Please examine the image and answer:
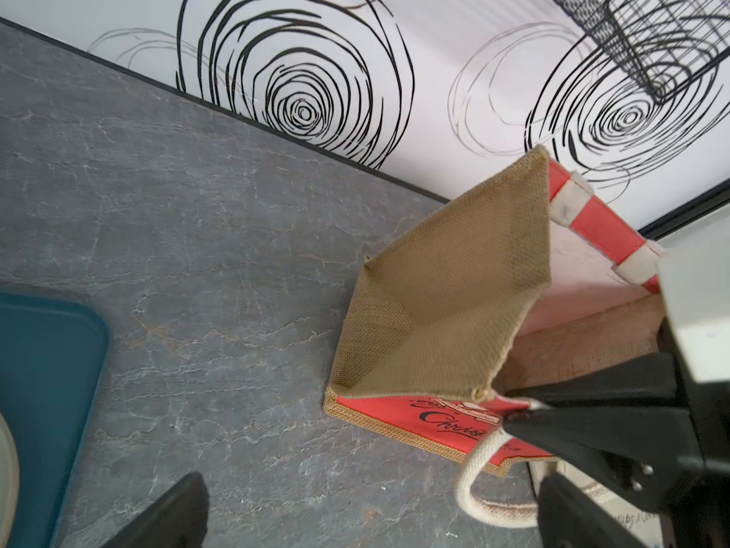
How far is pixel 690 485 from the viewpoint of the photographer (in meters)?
0.135

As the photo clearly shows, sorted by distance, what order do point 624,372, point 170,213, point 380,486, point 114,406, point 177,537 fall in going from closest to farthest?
point 177,537 → point 624,372 → point 114,406 → point 380,486 → point 170,213

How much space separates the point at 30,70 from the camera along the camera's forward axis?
371mm

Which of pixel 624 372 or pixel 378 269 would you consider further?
pixel 378 269

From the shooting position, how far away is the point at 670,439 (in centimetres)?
13.4

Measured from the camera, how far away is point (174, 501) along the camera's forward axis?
3.13 inches

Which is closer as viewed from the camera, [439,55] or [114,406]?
[114,406]

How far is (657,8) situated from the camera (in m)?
0.423

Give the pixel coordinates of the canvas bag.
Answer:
[447, 296]

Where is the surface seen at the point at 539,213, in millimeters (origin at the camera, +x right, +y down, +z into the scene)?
(100, -32, 196)

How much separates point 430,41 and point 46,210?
452mm

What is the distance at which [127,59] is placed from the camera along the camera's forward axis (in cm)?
44.5

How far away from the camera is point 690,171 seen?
2.089ft

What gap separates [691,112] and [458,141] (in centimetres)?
36.2

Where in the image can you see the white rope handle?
(470, 479)

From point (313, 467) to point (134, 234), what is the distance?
272mm

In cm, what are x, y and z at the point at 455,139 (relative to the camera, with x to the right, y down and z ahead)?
(14.9, -20.4, 57.1)

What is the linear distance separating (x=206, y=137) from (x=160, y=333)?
239 mm

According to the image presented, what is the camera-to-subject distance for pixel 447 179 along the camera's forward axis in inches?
24.93
